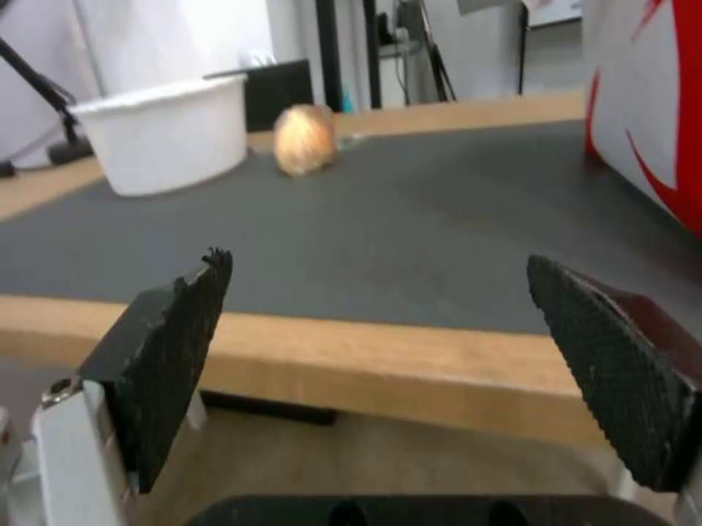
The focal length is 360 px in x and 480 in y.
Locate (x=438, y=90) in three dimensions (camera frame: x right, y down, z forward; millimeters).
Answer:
(658, -993, 2758)

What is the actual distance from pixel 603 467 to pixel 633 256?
95.7 cm

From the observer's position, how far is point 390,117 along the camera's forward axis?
27.24 inches

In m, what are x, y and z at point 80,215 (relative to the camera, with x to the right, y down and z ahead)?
(-0.364, -0.045, 0.471)

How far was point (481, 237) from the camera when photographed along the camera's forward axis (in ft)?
0.915

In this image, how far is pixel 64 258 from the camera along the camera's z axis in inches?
14.55

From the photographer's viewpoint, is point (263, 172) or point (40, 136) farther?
point (40, 136)

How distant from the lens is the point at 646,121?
0.208 metres

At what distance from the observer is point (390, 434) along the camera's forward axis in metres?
1.116

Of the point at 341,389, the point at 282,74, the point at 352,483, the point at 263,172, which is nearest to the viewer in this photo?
the point at 341,389

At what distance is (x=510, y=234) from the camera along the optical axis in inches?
10.79

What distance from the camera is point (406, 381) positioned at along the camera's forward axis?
0.190 m

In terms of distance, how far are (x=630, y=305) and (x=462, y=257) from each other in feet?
0.572

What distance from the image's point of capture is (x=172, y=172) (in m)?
0.463

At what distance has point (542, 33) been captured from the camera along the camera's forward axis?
8.319ft

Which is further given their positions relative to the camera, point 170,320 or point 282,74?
point 282,74

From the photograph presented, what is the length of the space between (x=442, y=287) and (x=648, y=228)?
0.157 m

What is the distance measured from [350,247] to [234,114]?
0.299 m

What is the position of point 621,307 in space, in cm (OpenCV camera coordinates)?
(6.6, 0.9, 8.7)

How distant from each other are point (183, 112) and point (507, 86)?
112.31 inches

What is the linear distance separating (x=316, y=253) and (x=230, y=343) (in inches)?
3.76

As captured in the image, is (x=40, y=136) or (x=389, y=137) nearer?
(x=389, y=137)

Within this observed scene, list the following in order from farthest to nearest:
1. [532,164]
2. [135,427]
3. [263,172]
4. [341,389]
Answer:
[263,172]
[532,164]
[341,389]
[135,427]
